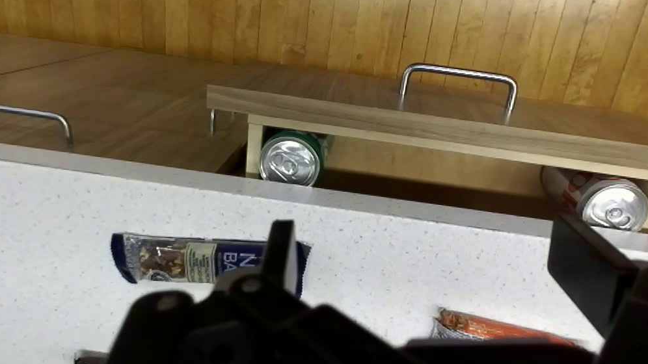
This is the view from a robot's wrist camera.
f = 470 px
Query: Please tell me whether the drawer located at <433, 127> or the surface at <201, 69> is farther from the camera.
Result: the surface at <201, 69>
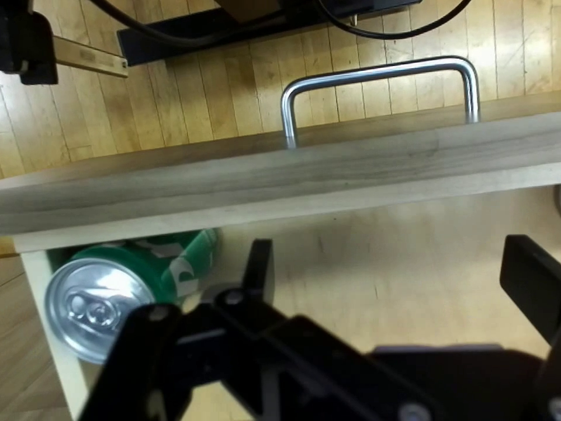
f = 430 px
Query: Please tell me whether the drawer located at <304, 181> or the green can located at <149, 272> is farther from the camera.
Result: the green can
